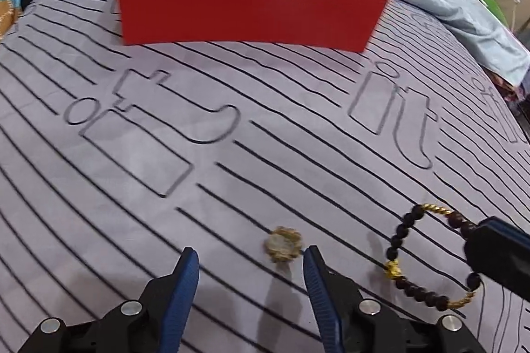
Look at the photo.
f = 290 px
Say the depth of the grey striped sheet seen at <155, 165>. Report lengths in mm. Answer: The depth is 162 mm.
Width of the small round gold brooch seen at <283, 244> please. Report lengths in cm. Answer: Around 2.0 cm, I'd say.
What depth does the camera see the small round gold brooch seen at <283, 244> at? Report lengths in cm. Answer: The depth is 14.6 cm.
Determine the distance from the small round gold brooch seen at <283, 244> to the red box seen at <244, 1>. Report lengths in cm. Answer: They're about 17.9 cm apart.
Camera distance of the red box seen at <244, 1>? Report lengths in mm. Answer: Roughly 192 mm from the viewpoint.
